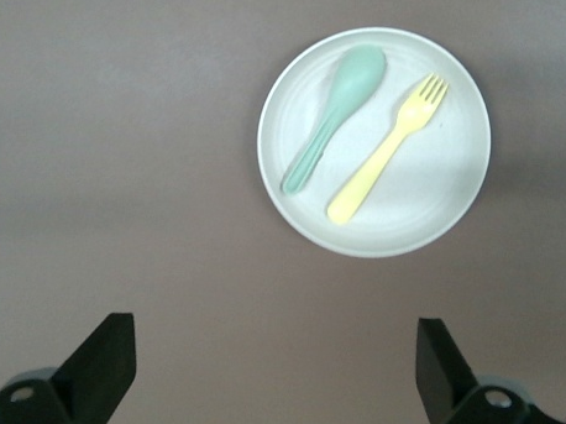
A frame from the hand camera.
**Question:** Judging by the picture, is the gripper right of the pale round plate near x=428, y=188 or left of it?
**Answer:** left

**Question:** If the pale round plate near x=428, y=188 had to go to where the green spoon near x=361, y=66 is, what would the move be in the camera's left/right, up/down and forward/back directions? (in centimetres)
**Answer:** left: 6.4; up: 10.6; back: 3.0

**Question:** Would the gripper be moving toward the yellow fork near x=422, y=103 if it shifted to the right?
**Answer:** Yes

